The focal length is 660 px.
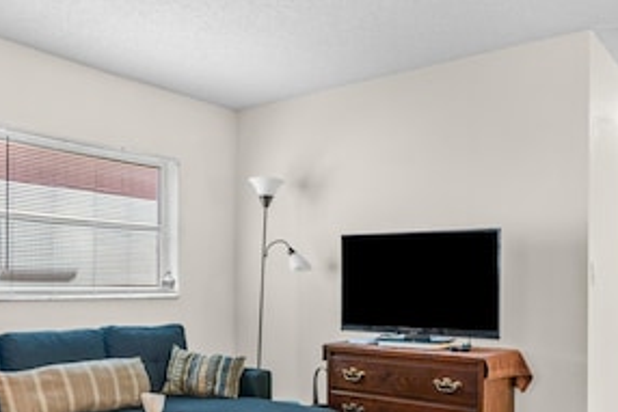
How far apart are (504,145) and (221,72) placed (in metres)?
1.85

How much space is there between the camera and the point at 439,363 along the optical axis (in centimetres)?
345

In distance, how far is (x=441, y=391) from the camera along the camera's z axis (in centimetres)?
343

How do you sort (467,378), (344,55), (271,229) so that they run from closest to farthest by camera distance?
1. (467,378)
2. (344,55)
3. (271,229)

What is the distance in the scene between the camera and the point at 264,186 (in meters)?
4.50

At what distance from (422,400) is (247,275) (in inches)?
77.1

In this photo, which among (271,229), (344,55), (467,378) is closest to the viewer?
(467,378)

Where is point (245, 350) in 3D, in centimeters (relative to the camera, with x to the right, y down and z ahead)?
(-49, 113, 501)

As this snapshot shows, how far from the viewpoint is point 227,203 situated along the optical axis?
5.15 meters

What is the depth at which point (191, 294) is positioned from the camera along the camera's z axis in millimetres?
4776

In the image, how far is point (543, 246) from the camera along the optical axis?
365cm

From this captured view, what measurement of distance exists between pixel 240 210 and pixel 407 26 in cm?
210

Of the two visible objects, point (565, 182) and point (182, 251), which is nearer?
point (565, 182)

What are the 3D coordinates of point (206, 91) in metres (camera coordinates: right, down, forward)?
(-0.72, -0.78, 4.81)

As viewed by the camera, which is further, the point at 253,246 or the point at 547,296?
the point at 253,246

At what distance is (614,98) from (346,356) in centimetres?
228

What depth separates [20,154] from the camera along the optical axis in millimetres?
3948

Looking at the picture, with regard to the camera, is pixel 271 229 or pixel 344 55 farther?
pixel 271 229

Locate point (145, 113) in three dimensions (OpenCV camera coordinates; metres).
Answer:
(-1.10, -0.61, 4.62)

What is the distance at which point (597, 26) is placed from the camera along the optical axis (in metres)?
3.60

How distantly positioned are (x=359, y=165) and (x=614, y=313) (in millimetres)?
1902

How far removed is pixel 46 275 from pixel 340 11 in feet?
7.51

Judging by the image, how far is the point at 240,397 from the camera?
374cm
